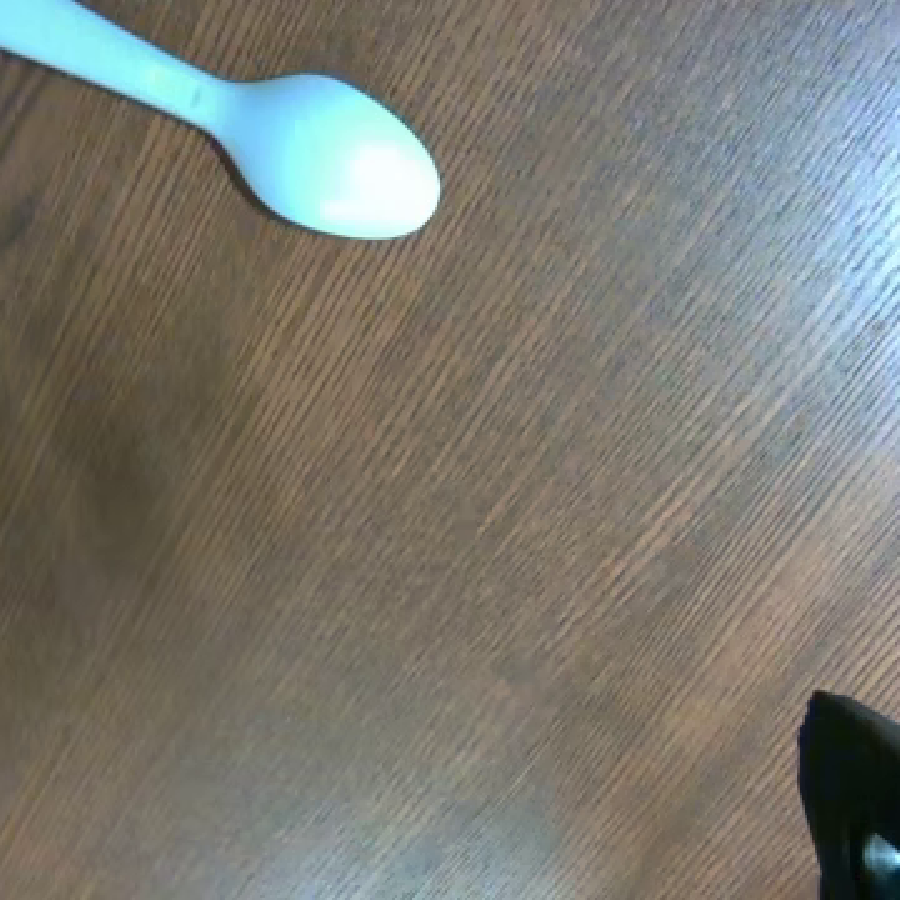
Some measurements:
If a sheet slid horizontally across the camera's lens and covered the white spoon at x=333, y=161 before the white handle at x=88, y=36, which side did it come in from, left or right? Right
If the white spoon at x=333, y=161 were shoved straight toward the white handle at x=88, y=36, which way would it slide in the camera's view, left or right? Left
